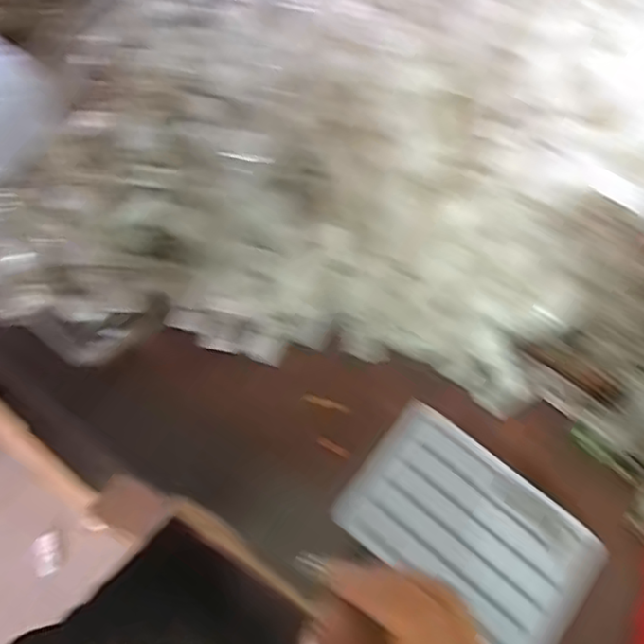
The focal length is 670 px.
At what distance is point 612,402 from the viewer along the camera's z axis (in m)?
0.448

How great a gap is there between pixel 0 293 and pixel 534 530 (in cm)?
36.8

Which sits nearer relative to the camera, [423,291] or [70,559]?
[423,291]

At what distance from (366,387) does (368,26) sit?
0.984 ft

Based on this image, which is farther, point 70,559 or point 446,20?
point 70,559

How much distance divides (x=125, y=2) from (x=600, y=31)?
412 millimetres

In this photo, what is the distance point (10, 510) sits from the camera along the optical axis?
1078mm

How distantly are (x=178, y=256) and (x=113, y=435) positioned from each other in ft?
0.420

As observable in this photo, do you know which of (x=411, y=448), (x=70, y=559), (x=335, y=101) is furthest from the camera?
(x=70, y=559)

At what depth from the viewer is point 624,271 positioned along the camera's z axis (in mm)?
442

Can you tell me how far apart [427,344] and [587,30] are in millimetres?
244

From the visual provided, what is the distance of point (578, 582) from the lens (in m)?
0.403

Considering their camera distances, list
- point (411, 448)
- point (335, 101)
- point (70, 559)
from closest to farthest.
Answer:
1. point (411, 448)
2. point (335, 101)
3. point (70, 559)

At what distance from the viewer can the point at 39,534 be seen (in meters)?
1.061

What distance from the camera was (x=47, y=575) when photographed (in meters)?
1.049

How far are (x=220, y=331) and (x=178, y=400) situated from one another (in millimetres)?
54

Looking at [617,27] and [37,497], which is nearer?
[617,27]

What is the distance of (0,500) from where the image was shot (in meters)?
1.085

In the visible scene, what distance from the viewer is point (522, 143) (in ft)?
1.486

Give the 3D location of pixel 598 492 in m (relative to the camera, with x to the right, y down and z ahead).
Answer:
(0.177, 0.108, 0.440)

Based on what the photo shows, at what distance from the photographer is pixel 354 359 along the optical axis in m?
0.469

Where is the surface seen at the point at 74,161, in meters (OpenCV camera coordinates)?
(-0.166, -0.108, 0.438)

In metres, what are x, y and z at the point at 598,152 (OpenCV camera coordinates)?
(0.187, -0.115, 0.439)
